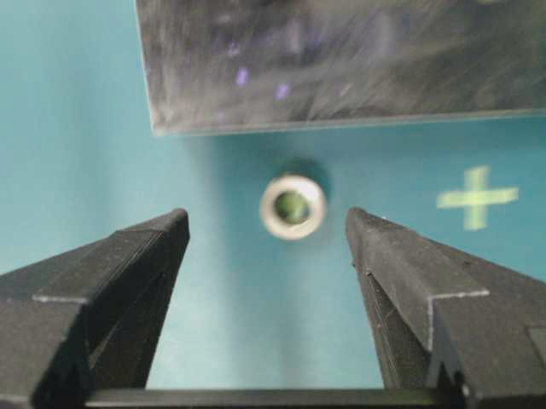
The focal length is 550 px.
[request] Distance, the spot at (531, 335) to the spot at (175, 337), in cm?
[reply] Approximately 19.0 cm.
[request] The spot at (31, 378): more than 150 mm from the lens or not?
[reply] Nope.
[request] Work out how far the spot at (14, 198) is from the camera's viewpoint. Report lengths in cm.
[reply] Approximately 23.5 cm.
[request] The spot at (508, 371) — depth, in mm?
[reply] Approximately 78 mm.
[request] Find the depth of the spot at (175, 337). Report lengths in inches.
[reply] Approximately 9.7 in.
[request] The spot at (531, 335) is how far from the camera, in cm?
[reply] Approximately 7.9 cm.
